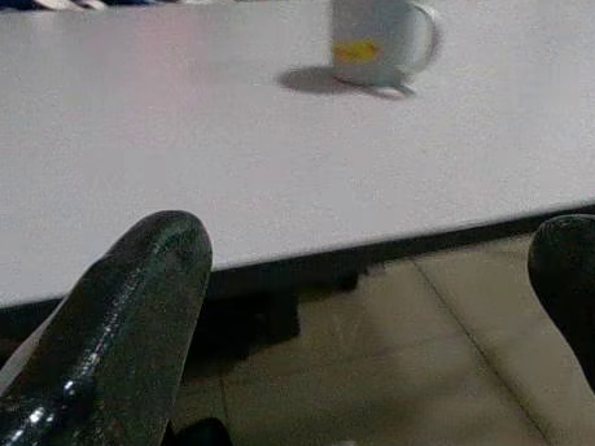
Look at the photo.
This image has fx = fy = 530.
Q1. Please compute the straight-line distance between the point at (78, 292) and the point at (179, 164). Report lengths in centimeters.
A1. 23.5 centimeters

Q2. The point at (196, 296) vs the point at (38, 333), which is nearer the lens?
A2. the point at (38, 333)

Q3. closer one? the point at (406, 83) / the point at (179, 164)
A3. the point at (179, 164)

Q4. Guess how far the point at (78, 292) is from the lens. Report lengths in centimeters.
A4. 7.0 centimeters

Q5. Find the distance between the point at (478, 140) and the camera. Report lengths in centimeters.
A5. 32.2 centimeters

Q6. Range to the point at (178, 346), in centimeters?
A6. 8.6 centimeters

